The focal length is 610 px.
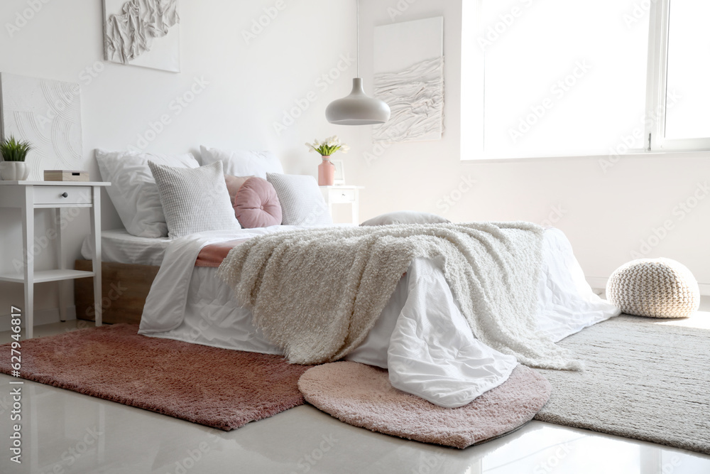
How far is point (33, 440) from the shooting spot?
173 cm

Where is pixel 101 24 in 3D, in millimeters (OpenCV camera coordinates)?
(-1489, -1249, 3576)

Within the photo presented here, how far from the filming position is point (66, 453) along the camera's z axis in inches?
64.6

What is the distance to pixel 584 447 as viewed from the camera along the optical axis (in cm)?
167

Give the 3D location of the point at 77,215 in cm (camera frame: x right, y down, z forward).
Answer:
(-159, -12, 348)

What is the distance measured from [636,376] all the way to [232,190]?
2.52m

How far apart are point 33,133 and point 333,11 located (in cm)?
311

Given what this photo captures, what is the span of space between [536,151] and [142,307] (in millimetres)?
3431

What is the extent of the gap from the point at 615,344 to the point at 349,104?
178 cm

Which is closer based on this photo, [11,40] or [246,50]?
[11,40]

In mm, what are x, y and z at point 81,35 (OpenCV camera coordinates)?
(-1556, -1146, 3455)

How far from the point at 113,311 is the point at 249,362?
120cm

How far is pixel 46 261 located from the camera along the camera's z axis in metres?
3.34

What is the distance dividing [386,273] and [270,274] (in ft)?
1.80

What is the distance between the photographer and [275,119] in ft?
16.0

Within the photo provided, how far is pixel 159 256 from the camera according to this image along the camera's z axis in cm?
312

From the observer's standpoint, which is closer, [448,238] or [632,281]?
[448,238]

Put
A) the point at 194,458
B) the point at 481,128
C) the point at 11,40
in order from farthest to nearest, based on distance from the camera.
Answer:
the point at 481,128 → the point at 11,40 → the point at 194,458

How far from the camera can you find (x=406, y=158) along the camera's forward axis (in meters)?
5.61

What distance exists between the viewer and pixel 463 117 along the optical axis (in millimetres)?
5320

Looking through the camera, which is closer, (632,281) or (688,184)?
(632,281)

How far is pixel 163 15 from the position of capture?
3.89 meters

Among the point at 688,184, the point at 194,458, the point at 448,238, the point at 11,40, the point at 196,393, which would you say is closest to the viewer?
the point at 194,458
